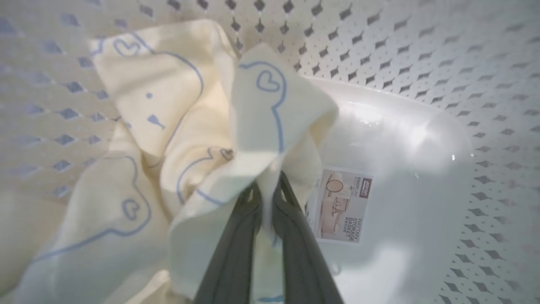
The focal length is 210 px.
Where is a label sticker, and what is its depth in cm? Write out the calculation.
Pixel: (338, 202)
Opposite edges: (329, 242), (345, 168)
Size in the image = √((345 - 329)² + (242 - 168)²) = 76 px
Physical size ≈ 6.4 cm
Distance from the camera = focal length · physical size / size in the image = 210 · 6.4 / 76 = 17.7 cm
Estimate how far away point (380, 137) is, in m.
0.16
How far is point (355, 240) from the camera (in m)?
0.17
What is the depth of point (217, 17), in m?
0.11
